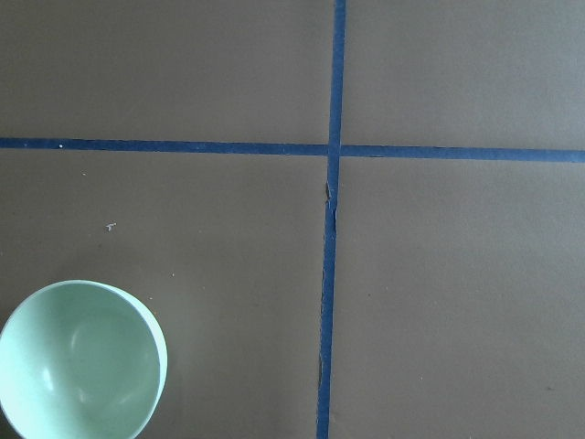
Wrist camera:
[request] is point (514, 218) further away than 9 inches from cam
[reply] Yes
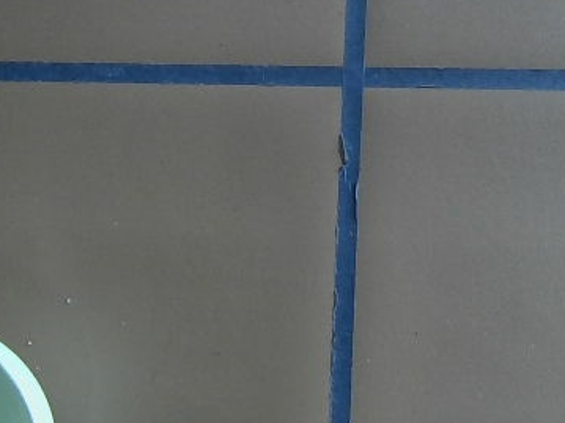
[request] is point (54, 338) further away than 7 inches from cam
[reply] Yes
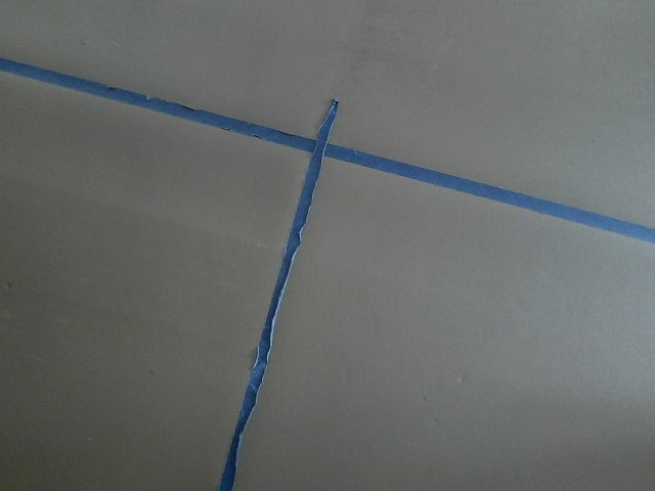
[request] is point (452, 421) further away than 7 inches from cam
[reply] Yes
